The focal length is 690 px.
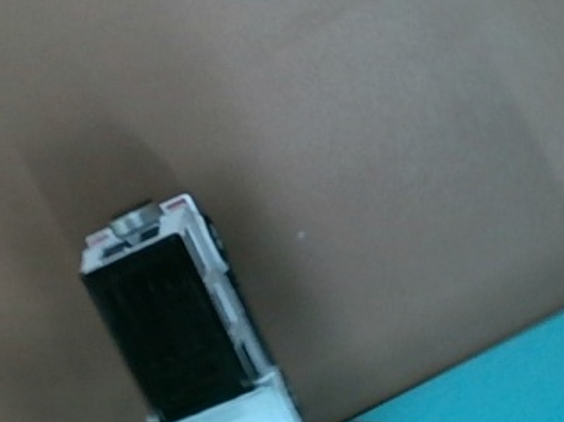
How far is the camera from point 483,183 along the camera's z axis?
30.3cm

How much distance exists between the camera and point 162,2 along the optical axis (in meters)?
0.280

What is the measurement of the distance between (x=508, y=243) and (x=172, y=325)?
0.490ft

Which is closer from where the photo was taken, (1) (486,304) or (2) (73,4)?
(2) (73,4)

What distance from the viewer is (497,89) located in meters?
0.295

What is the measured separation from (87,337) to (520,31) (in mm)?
229

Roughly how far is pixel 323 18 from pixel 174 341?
14.4cm

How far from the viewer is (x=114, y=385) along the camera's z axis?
317 millimetres

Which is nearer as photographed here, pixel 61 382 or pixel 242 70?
pixel 242 70

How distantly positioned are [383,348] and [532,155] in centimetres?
10.5

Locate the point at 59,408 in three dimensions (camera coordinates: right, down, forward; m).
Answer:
(-0.106, 0.094, 0.318)

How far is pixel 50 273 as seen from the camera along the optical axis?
304mm

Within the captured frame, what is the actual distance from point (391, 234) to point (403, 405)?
75mm

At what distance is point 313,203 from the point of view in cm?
30.2

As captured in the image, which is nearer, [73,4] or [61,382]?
[73,4]

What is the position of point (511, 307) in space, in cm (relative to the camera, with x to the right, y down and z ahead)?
(10.0, 4.2, 31.6)

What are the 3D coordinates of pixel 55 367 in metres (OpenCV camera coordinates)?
(-0.106, 0.074, 0.313)

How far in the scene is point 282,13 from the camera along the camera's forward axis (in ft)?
0.931

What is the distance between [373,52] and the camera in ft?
0.948

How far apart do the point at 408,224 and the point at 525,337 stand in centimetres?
7.0

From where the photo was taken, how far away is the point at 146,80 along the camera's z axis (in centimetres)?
28.7
